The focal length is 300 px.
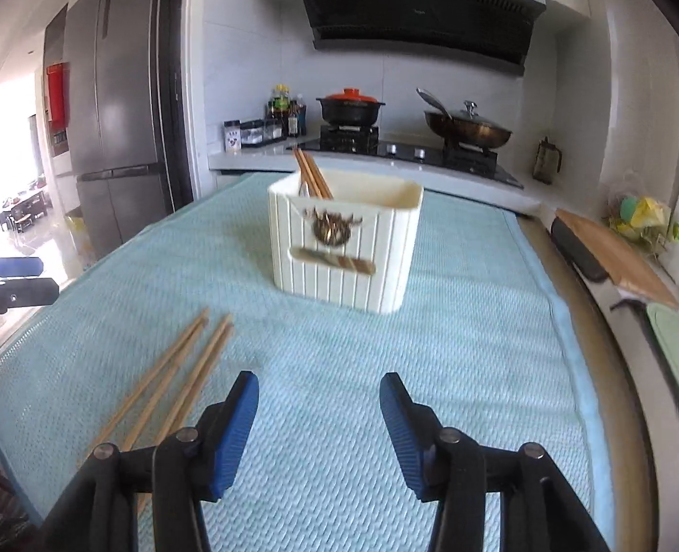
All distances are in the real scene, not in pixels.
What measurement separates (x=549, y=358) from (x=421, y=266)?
0.23 m

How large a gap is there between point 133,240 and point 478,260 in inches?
24.98

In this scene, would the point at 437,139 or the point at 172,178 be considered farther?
the point at 437,139

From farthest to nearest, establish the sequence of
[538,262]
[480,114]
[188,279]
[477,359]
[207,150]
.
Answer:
[480,114]
[207,150]
[538,262]
[188,279]
[477,359]

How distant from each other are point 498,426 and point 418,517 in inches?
4.39

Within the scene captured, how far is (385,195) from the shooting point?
380 mm

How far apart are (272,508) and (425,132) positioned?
1364mm

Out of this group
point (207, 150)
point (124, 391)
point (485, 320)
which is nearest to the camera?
point (124, 391)

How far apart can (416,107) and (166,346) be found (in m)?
1.29

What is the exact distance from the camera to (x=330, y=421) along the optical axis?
0.22m

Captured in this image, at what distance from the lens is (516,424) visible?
21.2 centimetres

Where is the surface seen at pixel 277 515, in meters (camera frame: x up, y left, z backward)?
(-0.160, 0.039, -0.148)

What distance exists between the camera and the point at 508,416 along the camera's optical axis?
22.0 centimetres

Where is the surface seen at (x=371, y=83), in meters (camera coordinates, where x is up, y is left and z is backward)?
(0.861, -0.158, -1.114)

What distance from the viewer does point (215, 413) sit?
0.266 feet

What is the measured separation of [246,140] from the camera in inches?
37.12

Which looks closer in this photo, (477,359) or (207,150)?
(477,359)

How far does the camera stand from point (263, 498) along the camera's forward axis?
158 mm

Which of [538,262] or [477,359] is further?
[538,262]

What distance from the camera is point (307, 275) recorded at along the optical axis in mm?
335

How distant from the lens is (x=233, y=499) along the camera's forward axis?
0.15 m

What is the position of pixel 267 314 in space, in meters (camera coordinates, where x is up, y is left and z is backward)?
(-0.043, 0.081, -0.325)

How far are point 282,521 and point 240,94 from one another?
1228 mm
